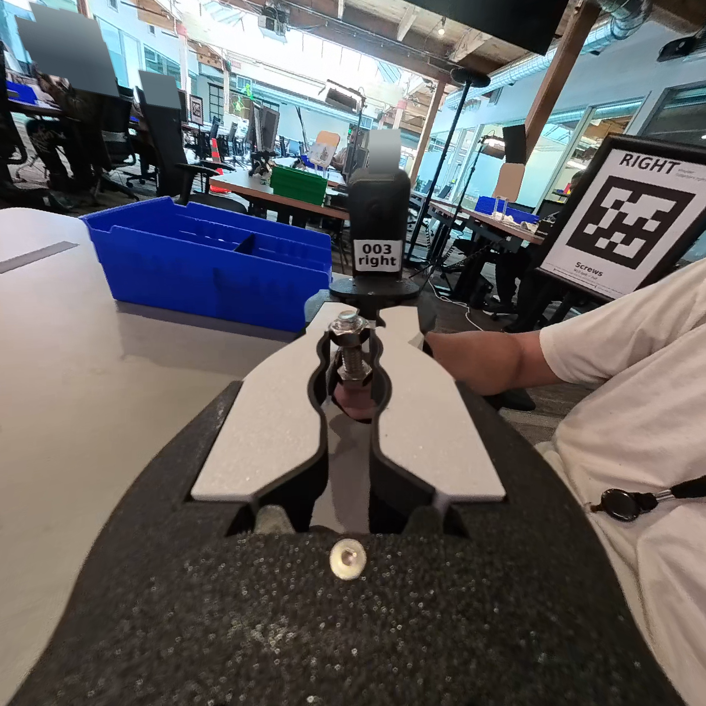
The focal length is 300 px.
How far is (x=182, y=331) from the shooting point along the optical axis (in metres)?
0.371

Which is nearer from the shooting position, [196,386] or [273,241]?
[196,386]

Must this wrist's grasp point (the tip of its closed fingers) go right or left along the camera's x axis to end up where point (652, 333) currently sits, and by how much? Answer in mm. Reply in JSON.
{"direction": "right", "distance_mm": 351}

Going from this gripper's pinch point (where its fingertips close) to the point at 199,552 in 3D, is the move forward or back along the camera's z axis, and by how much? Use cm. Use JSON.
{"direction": "back", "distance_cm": 9.3}

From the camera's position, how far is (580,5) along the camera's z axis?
2.959 metres

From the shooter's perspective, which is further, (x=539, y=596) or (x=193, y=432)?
(x=193, y=432)

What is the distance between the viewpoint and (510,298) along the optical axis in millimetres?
2954

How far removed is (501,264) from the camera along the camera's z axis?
106.63 inches

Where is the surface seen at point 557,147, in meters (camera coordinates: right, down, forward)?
(2.956, -2.967, 4.271)

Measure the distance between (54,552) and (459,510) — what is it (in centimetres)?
23.9

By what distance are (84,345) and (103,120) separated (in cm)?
370.0

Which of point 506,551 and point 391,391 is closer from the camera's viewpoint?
point 506,551

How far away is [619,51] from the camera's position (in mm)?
3525

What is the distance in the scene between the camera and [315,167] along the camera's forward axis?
8.385ft

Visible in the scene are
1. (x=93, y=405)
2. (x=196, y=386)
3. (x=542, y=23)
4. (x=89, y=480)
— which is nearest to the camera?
(x=89, y=480)

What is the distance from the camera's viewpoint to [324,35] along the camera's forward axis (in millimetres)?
4973

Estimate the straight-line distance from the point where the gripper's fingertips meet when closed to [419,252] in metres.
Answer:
4.229

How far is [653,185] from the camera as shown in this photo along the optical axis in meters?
0.594

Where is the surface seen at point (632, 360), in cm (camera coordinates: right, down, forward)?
(34.8, 0.9, 36.8)

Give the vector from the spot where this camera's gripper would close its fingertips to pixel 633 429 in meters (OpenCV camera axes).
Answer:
(0.319, 0.096, 0.193)

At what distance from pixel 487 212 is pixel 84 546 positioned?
320.2cm

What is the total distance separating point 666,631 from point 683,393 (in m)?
0.216

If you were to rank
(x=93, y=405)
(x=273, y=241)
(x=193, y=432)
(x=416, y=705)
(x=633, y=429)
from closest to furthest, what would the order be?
(x=416, y=705), (x=193, y=432), (x=93, y=405), (x=633, y=429), (x=273, y=241)

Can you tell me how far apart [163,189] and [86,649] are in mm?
2409

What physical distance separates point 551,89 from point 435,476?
4776 millimetres

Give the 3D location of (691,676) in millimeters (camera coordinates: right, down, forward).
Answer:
(271, 258, 237)

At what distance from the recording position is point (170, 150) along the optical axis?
185.7cm
